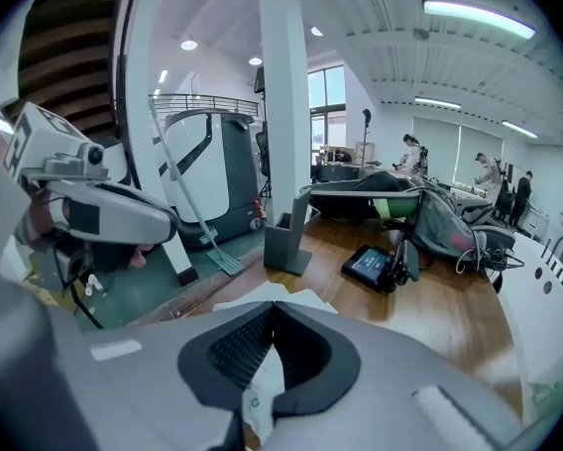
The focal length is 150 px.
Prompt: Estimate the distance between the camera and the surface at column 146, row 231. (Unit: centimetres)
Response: 8.0 cm.

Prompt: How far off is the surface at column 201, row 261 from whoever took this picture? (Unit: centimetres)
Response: 97.7 cm.

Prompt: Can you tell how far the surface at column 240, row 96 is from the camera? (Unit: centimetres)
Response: 463.1 cm.

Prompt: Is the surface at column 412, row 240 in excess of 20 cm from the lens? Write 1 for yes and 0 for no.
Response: 1

